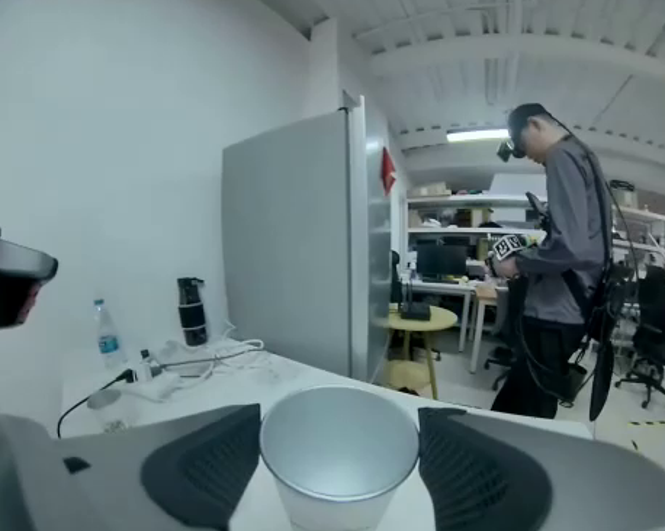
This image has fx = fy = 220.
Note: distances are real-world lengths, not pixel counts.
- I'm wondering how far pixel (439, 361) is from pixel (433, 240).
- Around 184 cm
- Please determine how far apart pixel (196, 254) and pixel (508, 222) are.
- Around 361 cm
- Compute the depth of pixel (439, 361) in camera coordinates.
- Around 200 cm
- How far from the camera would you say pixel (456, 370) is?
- Around 181 cm
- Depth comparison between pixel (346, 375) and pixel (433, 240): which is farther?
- Pixel (433, 240)
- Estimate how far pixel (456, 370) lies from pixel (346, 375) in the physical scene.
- Around 181 cm
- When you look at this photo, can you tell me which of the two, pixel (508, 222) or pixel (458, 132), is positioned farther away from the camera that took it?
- Pixel (508, 222)
